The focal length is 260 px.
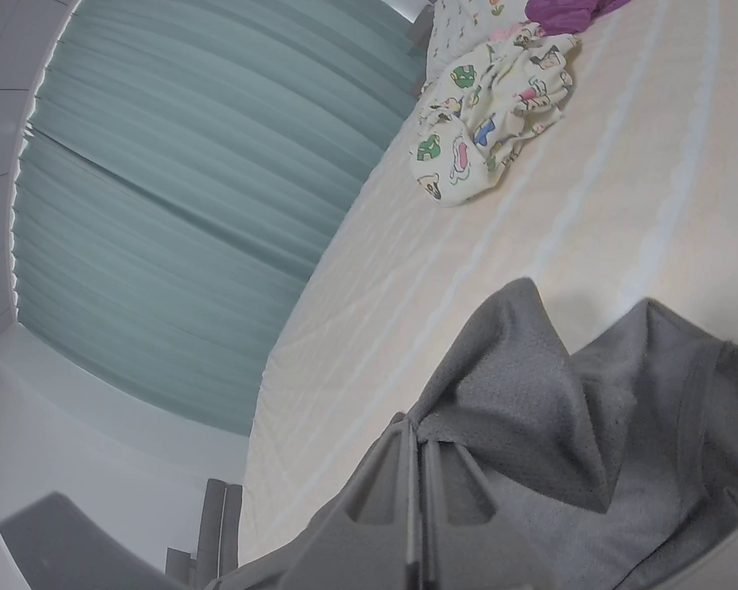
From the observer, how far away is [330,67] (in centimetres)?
113.9

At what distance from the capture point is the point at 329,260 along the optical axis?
3.267 ft

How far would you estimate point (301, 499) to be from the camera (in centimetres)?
37.5

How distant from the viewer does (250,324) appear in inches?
66.55

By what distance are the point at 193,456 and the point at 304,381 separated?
2099 mm

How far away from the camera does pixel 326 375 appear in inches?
19.45

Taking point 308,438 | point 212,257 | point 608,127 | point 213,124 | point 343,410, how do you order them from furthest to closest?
point 212,257, point 213,124, point 308,438, point 343,410, point 608,127

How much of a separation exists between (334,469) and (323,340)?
0.31 m

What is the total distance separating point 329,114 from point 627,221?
1.52 m

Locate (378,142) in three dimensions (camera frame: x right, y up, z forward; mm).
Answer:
(35, 871, 1374)

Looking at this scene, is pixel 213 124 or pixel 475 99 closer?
pixel 475 99

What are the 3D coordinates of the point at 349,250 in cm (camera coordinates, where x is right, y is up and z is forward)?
(-6.0, 13.1, 77.3)

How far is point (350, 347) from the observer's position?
0.44 meters

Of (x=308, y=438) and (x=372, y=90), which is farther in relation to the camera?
(x=372, y=90)

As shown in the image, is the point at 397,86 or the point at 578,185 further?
the point at 397,86

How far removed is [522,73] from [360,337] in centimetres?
43.1

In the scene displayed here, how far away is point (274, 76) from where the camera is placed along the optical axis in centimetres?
110.3

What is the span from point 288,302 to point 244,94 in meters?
1.23

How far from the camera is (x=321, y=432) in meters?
0.41

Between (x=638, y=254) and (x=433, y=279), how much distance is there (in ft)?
0.70

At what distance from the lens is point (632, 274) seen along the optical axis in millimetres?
107

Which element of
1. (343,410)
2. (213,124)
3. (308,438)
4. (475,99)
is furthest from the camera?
(213,124)

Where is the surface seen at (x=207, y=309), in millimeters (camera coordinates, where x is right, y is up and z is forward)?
(-1038, -98, 1580)
